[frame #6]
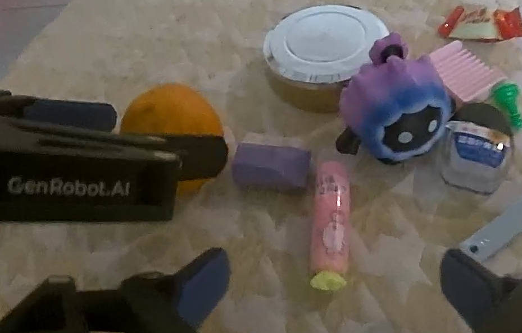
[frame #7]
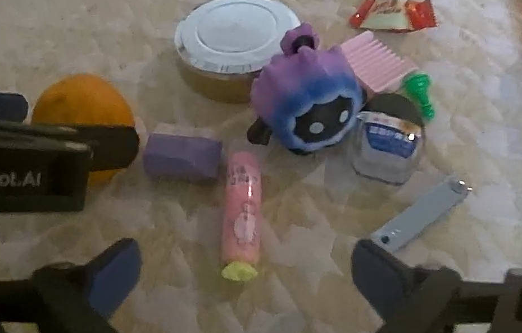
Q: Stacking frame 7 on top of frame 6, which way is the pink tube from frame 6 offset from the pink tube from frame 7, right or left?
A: right
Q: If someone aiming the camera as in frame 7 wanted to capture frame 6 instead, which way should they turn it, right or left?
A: left
